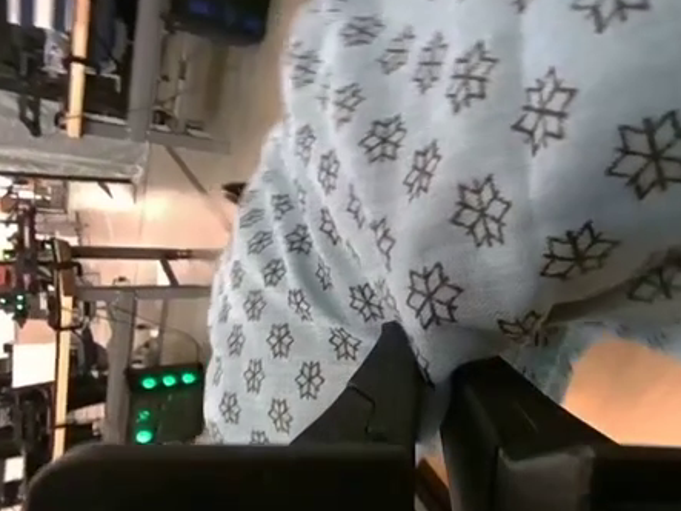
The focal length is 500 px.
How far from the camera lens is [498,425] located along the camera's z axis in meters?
0.062

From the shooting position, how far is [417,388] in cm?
7.8

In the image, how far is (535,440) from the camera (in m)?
0.058

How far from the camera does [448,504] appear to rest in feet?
0.801

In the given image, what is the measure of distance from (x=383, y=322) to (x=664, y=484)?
74 mm

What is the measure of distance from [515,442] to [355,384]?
0.085ft

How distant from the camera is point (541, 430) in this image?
6.1 cm

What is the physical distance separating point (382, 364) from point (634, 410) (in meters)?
0.140

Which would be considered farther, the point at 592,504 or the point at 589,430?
the point at 589,430

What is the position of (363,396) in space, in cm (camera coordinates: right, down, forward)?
(0.3, 2.0, 7.1)

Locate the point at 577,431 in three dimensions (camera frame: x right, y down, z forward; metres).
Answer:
(0.030, 0.022, 0.060)

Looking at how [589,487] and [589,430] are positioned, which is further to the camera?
[589,430]

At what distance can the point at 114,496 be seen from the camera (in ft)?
0.124

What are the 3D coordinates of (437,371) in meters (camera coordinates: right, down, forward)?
(0.016, 0.020, 0.083)

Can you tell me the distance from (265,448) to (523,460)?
1.25 inches

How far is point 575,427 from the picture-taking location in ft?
0.204

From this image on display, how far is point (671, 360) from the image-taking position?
6.37 inches

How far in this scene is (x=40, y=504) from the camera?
38 millimetres

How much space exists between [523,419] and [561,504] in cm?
2.1

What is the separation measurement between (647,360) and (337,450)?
6.83 inches
